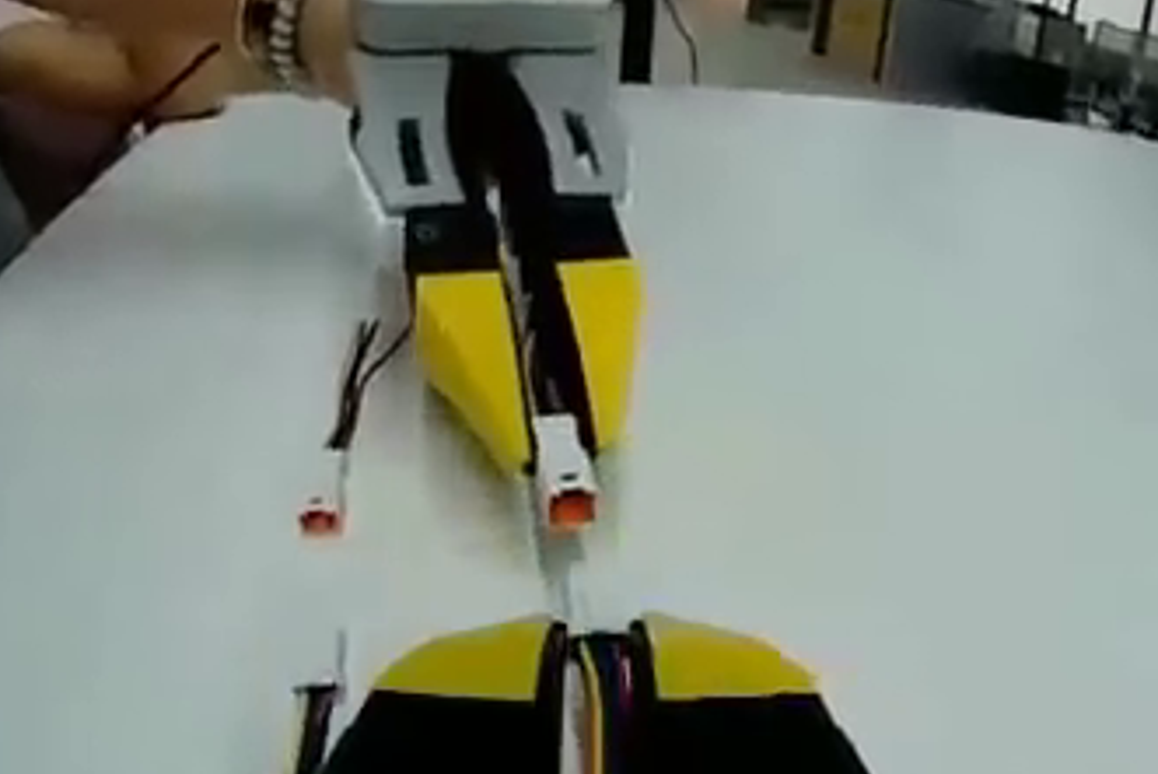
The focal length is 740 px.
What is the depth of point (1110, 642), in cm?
14.0
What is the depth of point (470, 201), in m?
0.19
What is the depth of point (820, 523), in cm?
18.4
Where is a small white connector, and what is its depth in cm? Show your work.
Location: (561, 460)
Edge pixels: (561, 414), (568, 530)
Size in the image = √((568 − 561)² + (530 − 414)²) = 116 px
Real size ≈ 2.6 cm
Depth = focal length × real size / size in the image = 740 × 2.6 / 116 = 16.6 cm
